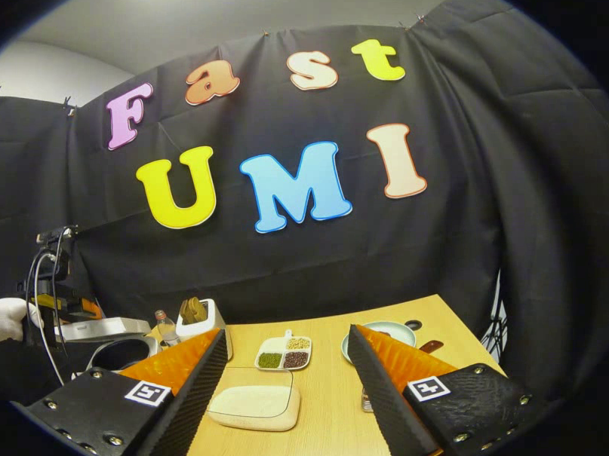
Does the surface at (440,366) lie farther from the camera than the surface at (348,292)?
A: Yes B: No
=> B
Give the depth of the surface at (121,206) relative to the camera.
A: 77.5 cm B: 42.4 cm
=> A
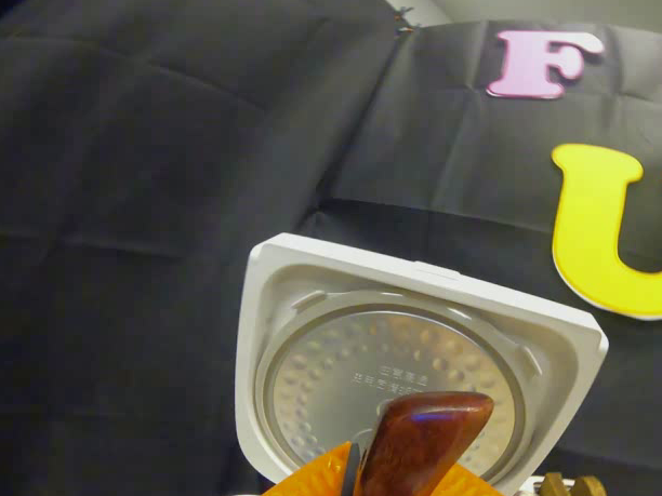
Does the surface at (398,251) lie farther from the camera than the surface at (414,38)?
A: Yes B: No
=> B
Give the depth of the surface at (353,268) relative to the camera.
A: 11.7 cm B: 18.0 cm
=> B
